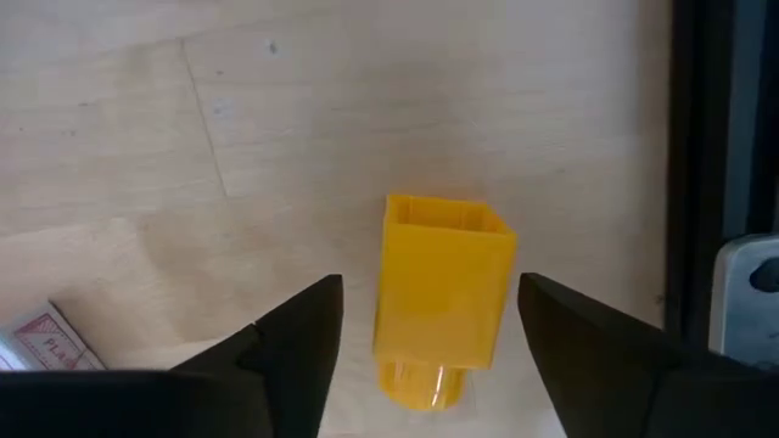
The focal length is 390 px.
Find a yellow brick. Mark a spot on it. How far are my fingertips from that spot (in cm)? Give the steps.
Where the fingertips would meet: pixel (429, 288), depth: about 10.9 cm
Yellow brick: pixel (444, 298), depth: about 9.1 cm
Ahead = object depth - fingertip depth = 9.1 - 10.9 = -1.8 cm
Right of the fingertips: about 0.2 cm
Down from the fingertips: about -0.1 cm
Distance = sqrt(ahead^2 + right^2 + down^2) = sqrt((-1.8)^2 + 0.2^2 + (-0.1)^2) = 1.8 cm
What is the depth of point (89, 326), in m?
0.13
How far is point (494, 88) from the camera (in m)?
0.11
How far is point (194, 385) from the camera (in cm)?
4.1
